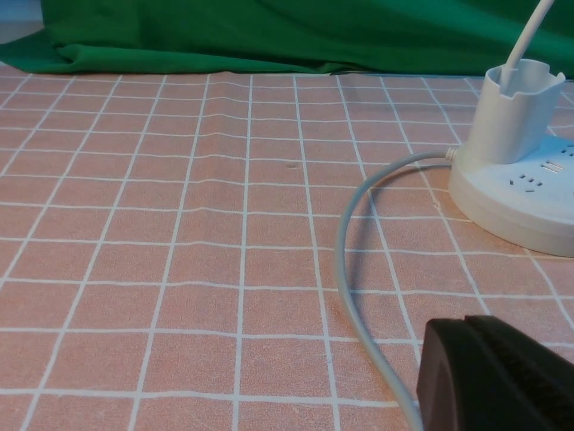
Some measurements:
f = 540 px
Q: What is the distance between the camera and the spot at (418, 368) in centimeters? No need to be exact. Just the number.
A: 27
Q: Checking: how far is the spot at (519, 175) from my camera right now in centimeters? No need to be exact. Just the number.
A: 38
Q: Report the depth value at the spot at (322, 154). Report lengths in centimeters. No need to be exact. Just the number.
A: 46
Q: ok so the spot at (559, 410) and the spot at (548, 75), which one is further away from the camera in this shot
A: spot at (548, 75)
